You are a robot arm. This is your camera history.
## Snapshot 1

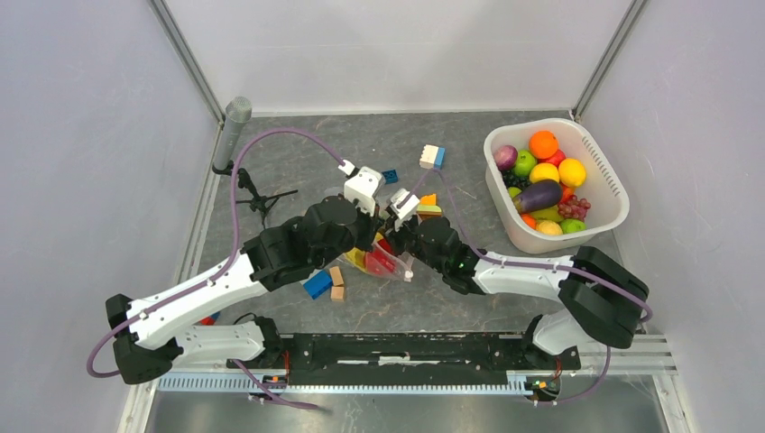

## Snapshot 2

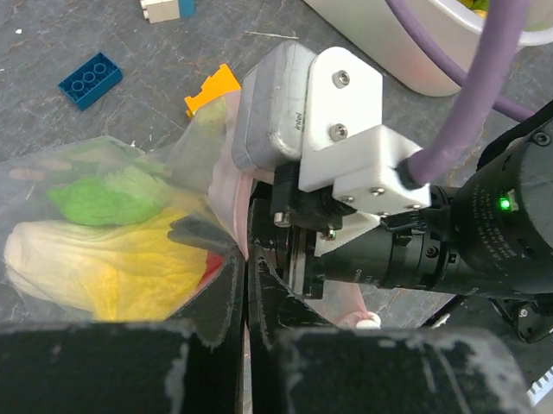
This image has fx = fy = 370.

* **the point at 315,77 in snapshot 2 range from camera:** 0.121 m.
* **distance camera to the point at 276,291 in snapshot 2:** 0.099 m.
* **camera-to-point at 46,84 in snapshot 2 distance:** 0.414 m.
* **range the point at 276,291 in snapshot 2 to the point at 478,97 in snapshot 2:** 0.068 m.
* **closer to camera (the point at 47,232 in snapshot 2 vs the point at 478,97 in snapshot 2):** The point at 478,97 in snapshot 2.
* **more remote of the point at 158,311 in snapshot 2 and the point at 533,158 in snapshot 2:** The point at 158,311 in snapshot 2.
